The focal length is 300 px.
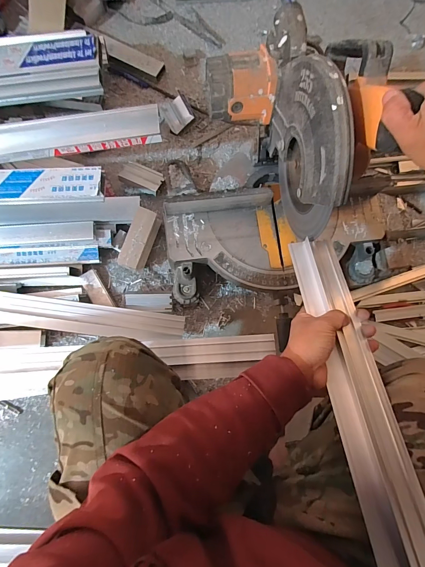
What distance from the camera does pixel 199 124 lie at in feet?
2.739

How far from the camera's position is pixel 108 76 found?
2.752ft

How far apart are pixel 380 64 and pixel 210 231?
39.0 centimetres

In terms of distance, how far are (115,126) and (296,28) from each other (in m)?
0.333

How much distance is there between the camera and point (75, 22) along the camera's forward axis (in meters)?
0.827

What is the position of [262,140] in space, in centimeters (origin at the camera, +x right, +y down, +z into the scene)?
(10.1, -29.1, 61.0)

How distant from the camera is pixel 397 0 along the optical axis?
930mm

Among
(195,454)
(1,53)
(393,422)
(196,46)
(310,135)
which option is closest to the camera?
(195,454)

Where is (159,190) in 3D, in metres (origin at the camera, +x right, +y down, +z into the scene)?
(-0.138, -0.242, 0.787)

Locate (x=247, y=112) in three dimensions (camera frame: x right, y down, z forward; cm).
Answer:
(6.2, -30.7, 53.8)

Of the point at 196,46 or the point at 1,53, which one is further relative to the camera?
the point at 196,46

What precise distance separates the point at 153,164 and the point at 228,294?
409 mm

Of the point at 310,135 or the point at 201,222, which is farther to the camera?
the point at 201,222

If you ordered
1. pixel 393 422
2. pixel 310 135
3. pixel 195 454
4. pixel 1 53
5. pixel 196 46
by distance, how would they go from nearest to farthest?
pixel 195 454, pixel 393 422, pixel 310 135, pixel 1 53, pixel 196 46

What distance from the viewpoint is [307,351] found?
0.366 m

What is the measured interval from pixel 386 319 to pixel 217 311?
0.416 m

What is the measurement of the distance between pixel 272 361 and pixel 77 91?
0.667 meters

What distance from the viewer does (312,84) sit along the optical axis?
0.385m

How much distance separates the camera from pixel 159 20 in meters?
0.871

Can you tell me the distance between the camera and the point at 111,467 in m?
0.296

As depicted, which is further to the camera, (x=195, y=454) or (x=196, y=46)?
(x=196, y=46)

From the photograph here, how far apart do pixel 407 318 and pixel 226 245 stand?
1.627ft

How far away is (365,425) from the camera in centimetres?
35.9
